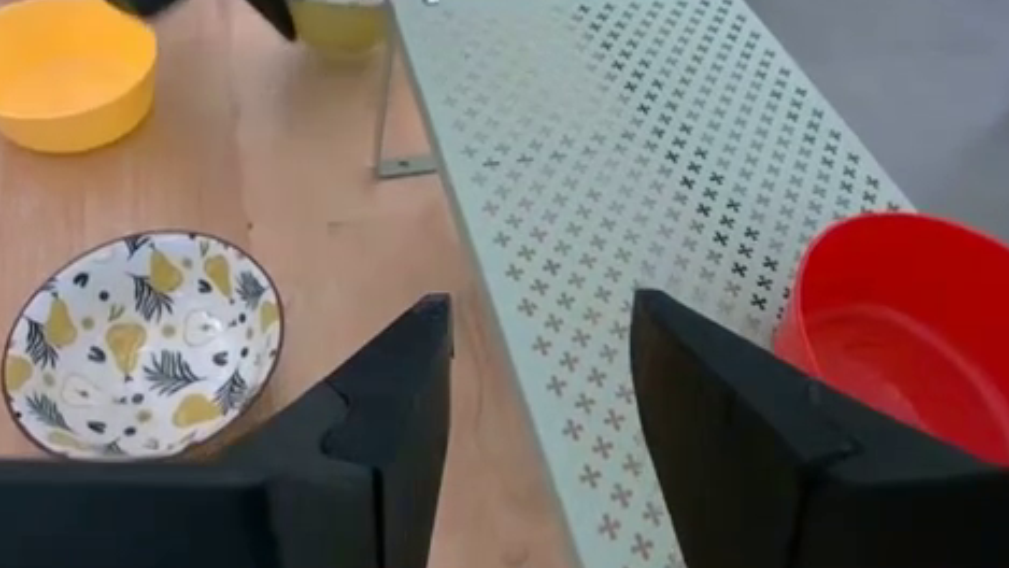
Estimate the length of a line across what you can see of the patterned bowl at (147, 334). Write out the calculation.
Real size ≈ 11.8 cm
Edges: (7, 346), (278, 346)
Apparent size = 278 - 7 = 271 px
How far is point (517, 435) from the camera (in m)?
0.373
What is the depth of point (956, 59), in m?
2.220
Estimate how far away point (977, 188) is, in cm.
183.1
